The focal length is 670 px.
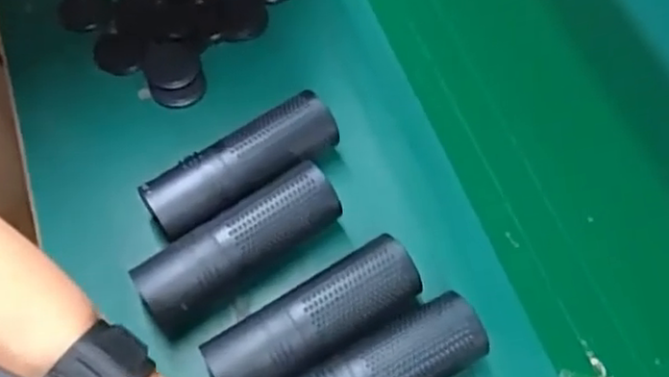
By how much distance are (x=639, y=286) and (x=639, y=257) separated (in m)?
0.030

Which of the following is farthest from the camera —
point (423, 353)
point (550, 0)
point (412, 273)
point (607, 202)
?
point (550, 0)

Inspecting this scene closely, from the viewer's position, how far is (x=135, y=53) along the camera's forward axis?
0.636 m

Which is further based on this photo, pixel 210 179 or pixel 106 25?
pixel 106 25

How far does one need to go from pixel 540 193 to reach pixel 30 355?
0.481 m

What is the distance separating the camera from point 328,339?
483mm

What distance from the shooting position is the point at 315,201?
526mm

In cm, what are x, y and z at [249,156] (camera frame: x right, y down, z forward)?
(-6.8, -2.6, 54.0)

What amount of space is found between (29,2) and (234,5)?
20.4 centimetres

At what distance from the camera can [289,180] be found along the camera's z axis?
52.3 centimetres

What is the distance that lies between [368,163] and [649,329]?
27.3cm

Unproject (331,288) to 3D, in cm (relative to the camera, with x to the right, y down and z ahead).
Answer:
(-0.2, 7.2, 48.3)

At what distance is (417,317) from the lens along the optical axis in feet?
1.582

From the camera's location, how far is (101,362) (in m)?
0.297

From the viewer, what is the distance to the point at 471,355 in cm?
47.8

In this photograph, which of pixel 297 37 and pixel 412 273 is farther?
pixel 297 37

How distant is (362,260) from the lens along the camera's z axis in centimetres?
49.5

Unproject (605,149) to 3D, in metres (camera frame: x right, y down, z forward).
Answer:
(0.263, -0.038, 0.650)

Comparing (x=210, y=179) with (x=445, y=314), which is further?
(x=210, y=179)

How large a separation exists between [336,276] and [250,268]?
7.5 centimetres

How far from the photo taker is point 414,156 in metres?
0.620

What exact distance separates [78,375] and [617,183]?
20.34 inches

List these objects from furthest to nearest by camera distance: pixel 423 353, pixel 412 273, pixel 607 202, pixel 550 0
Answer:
pixel 550 0 → pixel 607 202 → pixel 412 273 → pixel 423 353
